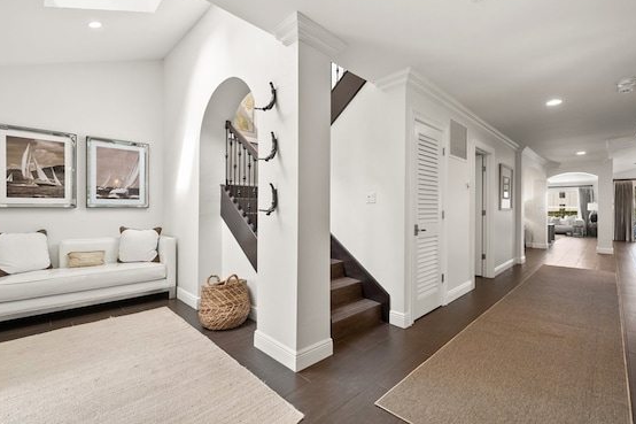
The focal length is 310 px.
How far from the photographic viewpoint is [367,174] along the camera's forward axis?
3160 mm

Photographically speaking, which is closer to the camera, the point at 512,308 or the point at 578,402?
the point at 578,402

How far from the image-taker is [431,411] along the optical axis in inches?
66.1

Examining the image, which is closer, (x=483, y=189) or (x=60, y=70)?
(x=60, y=70)

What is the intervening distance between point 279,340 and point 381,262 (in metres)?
1.30

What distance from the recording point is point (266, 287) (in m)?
2.36

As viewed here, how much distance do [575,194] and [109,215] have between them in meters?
17.7

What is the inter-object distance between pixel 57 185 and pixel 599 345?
5.73m

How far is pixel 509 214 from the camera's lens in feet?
19.3

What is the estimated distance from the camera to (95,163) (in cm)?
392

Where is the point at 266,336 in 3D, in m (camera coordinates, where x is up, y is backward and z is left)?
(-0.95, -2.36, 0.39)

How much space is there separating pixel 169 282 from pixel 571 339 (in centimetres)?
415

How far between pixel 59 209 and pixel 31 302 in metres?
1.27

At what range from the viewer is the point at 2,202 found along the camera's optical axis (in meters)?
3.33

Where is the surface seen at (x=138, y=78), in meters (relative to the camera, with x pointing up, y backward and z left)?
(1.87, -4.27, 2.51)

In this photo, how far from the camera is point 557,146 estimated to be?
243 inches

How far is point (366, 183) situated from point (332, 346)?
1612 millimetres

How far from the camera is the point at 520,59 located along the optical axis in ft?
8.32

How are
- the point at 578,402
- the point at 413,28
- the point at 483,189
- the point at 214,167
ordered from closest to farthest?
the point at 578,402 → the point at 413,28 → the point at 214,167 → the point at 483,189

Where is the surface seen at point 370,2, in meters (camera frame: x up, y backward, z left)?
(1.29, -1.87, -0.32)

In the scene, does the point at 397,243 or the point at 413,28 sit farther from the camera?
the point at 397,243

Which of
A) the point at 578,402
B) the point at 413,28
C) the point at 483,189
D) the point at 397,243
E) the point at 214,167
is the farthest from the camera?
the point at 483,189

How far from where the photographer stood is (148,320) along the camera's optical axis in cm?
303
